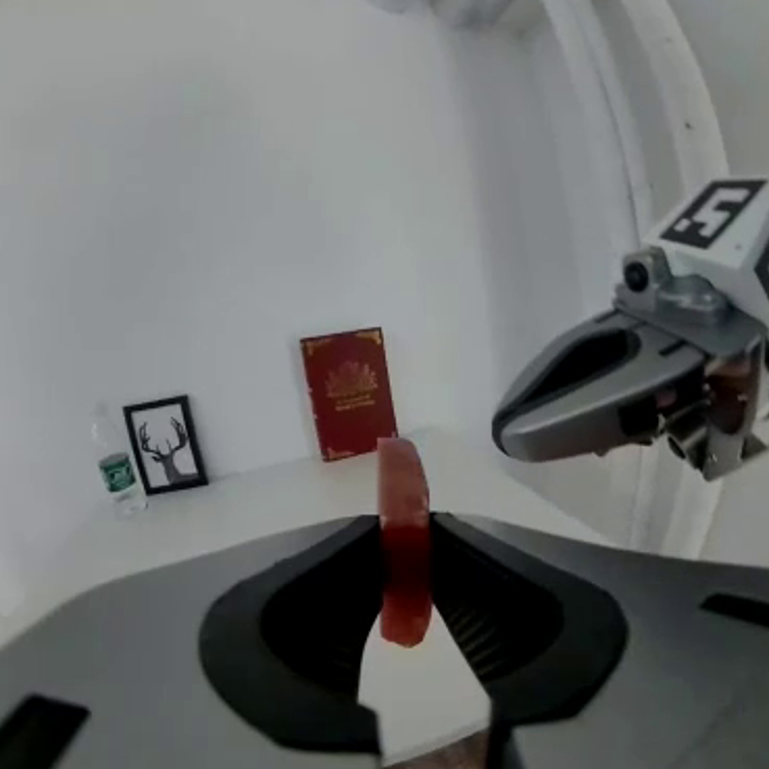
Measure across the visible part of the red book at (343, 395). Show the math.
Real size ≈ 17.3 cm
Opposite edges: (310, 401), (390, 387)
Size in pixels = √((390 − 310)² + (401 − 387)²) = 81 px
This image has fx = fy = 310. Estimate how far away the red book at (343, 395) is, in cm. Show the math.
Distance = focal length × real size ÷ size in pixels = 310 × 17.3 ÷ 81 = 66.2 cm
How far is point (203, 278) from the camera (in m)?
0.592
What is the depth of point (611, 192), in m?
0.521
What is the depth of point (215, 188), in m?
0.581
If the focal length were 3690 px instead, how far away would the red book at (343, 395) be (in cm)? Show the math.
Distance = focal length × real size ÷ size in pixels = 3690 × 17.3 ÷ 81 = 788.1 cm
